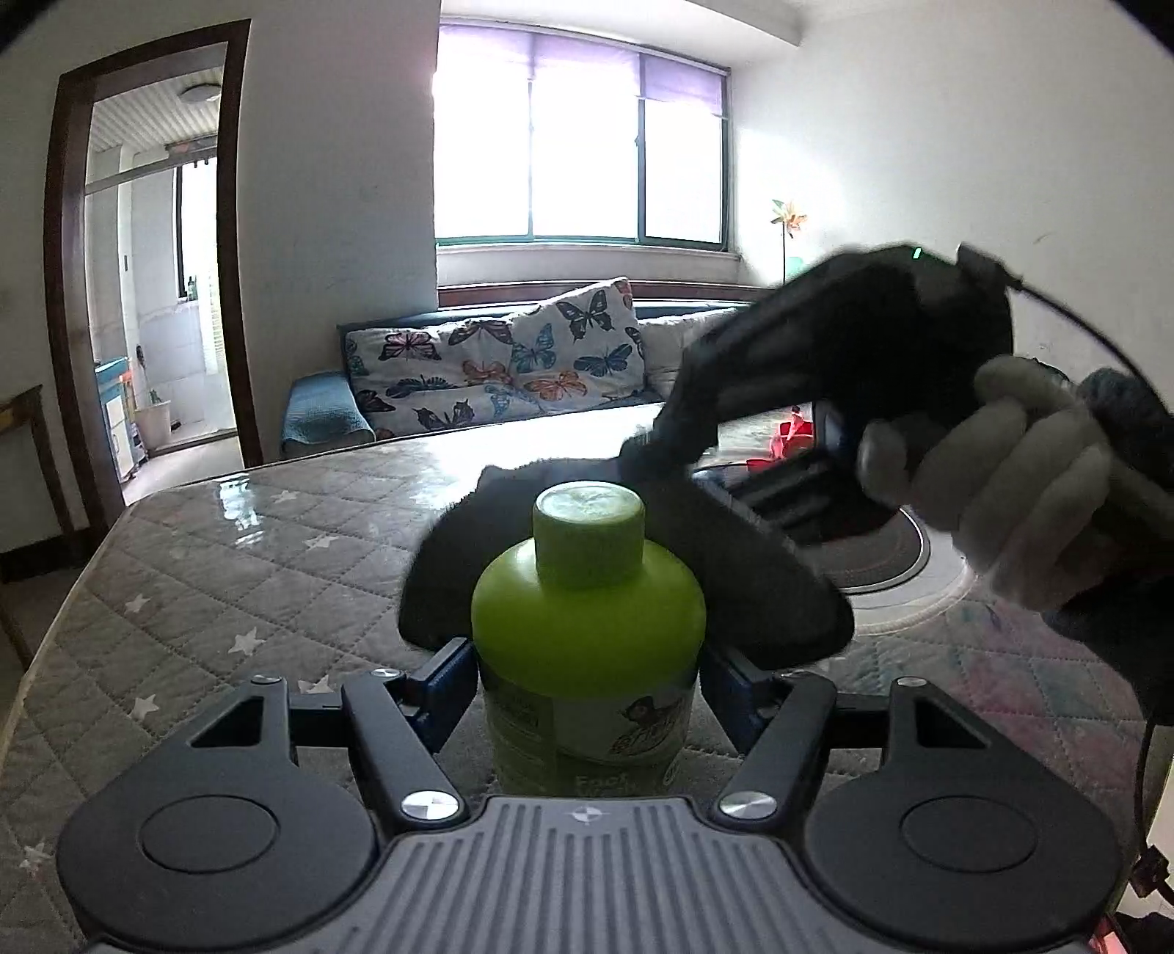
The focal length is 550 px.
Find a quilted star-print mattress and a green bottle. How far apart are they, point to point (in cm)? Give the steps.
Quilted star-print mattress: pixel (279, 568), depth ≈ 34.2 cm
Green bottle: pixel (588, 621), depth ≈ 10.6 cm
Offset across the image ≈ 22.0 cm
Depth offset = 34.2 − 10.6 = 23.6 cm
Total distance = √(offset across the image² + depth offset²) = √(22.0² + 23.6²) = 32.3 cm
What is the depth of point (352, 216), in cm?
172.0
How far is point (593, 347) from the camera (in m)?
2.094
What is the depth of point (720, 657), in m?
0.117
